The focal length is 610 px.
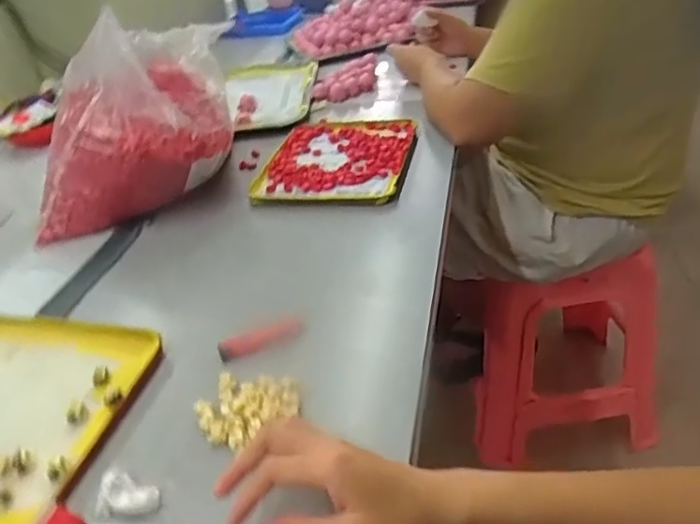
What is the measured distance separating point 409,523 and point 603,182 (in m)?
0.738

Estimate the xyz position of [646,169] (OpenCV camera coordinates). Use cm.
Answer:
(46.0, -14.4, 93.7)

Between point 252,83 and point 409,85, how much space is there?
35.7cm

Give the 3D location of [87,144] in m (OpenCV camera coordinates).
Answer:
(-0.308, -0.138, 0.708)

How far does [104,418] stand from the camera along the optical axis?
20.02 inches

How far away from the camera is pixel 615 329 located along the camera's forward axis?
1.441 metres

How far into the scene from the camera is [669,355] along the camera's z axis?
2.097 meters

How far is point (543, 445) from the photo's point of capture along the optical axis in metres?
1.223

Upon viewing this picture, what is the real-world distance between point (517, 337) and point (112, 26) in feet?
2.745

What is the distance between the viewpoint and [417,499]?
382 millimetres

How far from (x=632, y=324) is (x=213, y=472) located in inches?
35.66

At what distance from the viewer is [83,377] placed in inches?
21.72

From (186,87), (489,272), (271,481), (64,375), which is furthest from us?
(489,272)

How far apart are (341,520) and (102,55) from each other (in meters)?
0.563

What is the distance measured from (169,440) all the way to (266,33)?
1.308 m

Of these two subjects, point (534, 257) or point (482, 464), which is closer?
point (534, 257)

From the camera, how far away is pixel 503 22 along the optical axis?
0.739m

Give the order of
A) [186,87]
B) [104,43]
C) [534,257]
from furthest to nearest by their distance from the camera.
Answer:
1. [534,257]
2. [186,87]
3. [104,43]

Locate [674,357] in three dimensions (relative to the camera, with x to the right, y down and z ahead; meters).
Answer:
(1.121, 0.331, 2.102)

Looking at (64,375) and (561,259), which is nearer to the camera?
(64,375)

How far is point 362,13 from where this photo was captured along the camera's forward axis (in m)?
1.268

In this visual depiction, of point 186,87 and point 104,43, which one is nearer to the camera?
point 104,43

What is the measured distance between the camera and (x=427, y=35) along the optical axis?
45.65 inches
